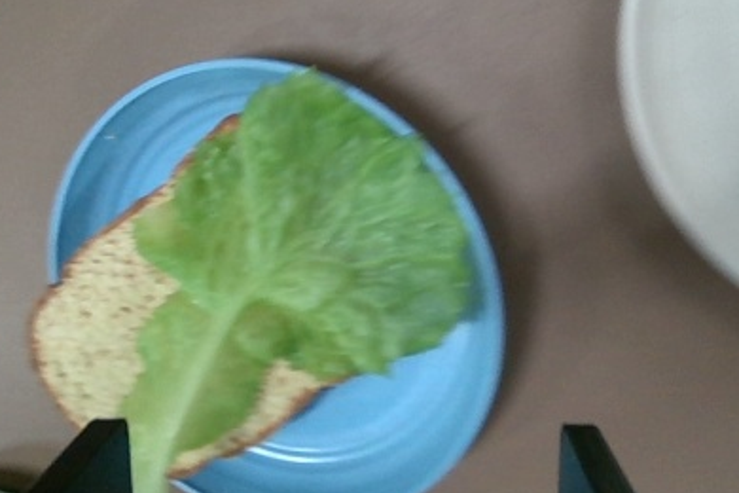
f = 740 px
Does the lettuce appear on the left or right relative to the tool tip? Left
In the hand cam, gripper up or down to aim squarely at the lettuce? Up
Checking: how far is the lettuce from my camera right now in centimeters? 25.9 cm
